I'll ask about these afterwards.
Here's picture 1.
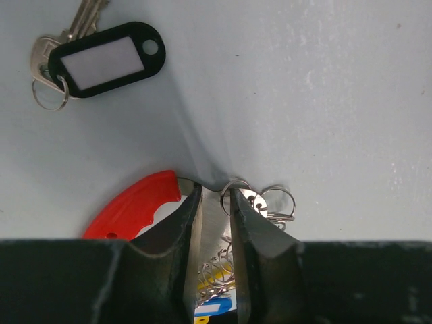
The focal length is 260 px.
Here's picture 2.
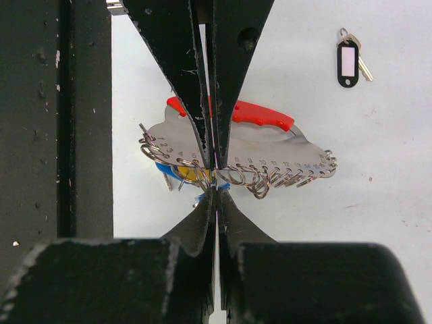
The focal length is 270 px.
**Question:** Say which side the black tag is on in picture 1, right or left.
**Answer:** Left

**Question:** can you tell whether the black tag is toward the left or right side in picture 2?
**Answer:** Right

